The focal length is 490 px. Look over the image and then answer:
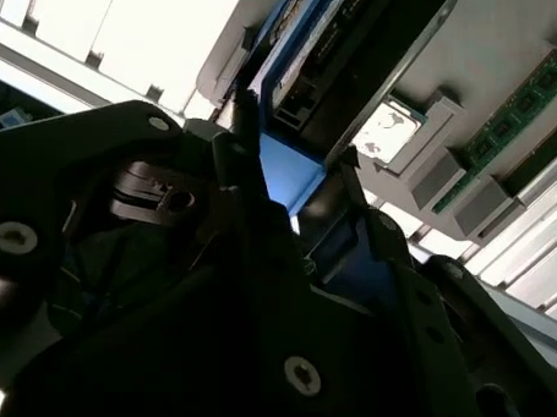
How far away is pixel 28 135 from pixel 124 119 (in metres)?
0.023

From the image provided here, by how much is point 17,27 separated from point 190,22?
100 millimetres

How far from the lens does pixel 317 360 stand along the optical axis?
0.231 ft

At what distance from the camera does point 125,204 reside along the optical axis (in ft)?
0.333

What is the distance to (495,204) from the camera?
0.293 m

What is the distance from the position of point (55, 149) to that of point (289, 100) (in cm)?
6.3

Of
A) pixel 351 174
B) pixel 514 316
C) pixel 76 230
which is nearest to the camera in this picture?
pixel 76 230

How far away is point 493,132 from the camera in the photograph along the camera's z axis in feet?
0.905

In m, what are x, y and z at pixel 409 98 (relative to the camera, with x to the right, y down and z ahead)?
(0.074, -0.062, 0.276)

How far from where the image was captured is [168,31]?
0.854ft

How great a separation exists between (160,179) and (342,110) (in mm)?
52

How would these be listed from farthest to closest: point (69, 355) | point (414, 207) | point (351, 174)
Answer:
point (414, 207) → point (351, 174) → point (69, 355)

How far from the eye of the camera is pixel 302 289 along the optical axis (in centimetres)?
8.2

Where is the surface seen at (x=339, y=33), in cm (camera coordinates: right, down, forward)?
(1.5, -4.4, 12.1)

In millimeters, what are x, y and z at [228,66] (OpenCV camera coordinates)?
(-28, -79, 262)

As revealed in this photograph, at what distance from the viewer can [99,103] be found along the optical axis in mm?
284

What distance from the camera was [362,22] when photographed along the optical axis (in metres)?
0.119

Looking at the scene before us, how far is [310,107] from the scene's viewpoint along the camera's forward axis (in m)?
0.127

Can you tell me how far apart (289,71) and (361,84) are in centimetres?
2.1

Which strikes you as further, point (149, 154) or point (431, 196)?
point (431, 196)

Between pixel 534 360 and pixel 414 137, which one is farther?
pixel 414 137

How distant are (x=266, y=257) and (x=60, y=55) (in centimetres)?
24.1
